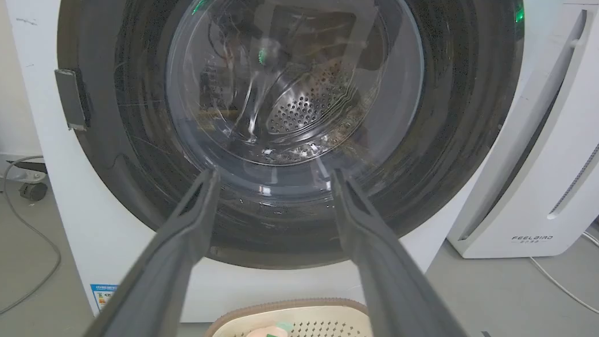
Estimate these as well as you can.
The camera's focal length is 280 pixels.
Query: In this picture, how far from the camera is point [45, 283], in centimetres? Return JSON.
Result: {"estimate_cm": 55.7}
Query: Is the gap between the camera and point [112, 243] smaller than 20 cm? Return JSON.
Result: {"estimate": false}
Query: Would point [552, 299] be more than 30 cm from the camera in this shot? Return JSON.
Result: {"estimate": true}
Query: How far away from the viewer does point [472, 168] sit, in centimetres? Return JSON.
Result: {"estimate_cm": 37.0}
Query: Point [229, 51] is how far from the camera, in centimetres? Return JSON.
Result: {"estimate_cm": 32.2}
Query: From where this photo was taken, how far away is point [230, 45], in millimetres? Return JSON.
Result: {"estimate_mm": 318}
